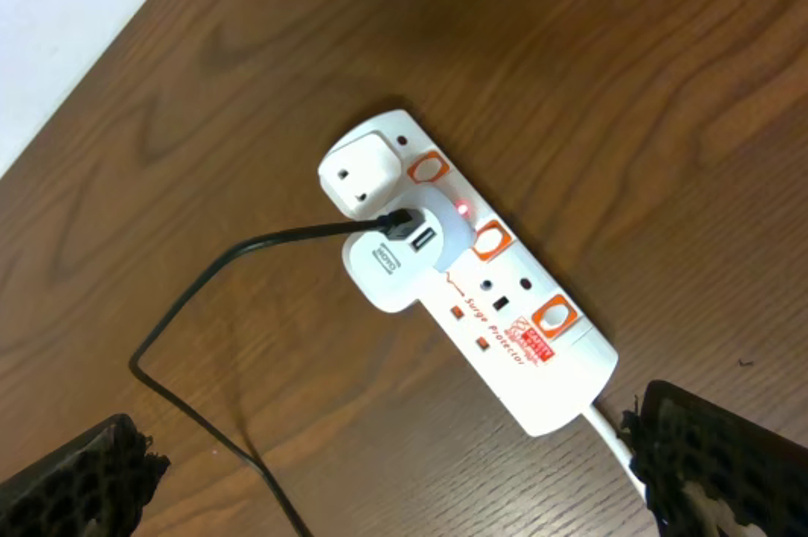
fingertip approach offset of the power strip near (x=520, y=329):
6 inches
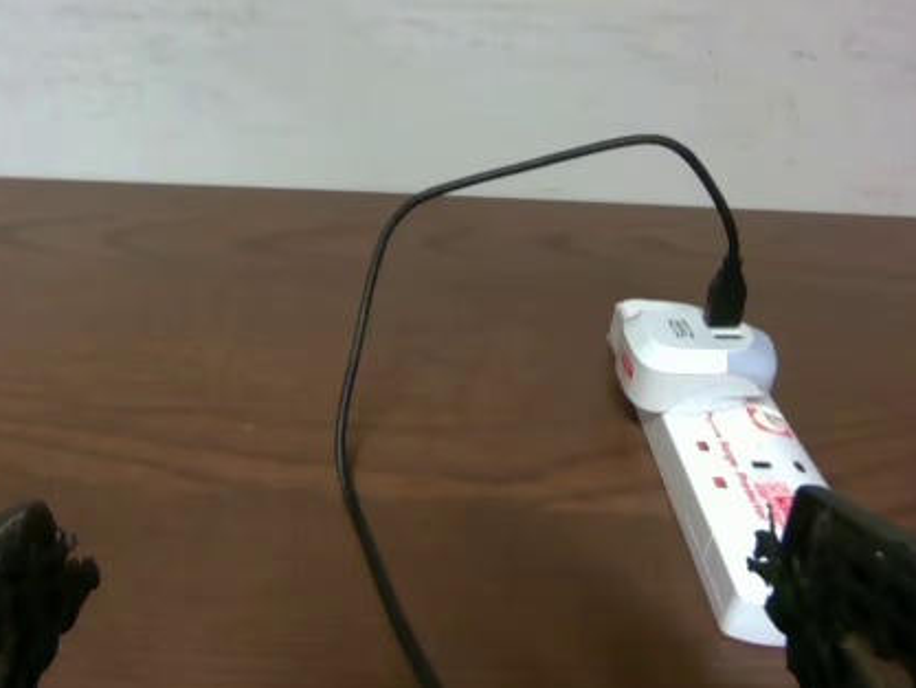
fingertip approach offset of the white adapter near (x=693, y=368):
8 inches
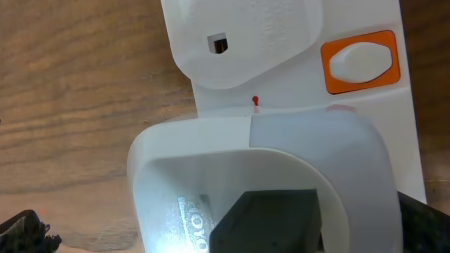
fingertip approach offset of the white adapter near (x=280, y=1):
1 inch
